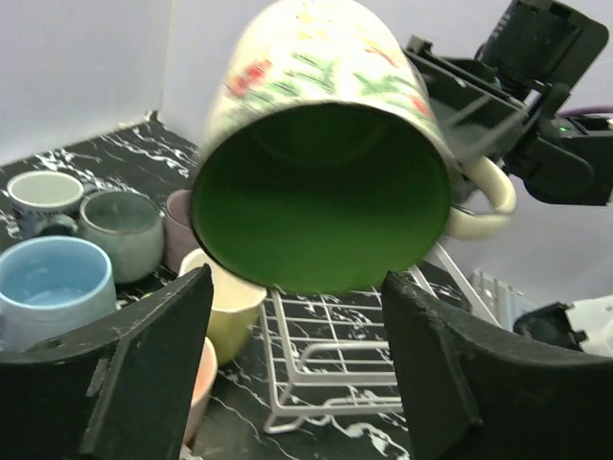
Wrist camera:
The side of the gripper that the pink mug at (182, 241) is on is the left.
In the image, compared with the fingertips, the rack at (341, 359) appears lower.
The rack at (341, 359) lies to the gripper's right.
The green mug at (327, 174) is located 0.074 meters from the end effector's fingertips.
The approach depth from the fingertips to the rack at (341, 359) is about 0.094 meters.
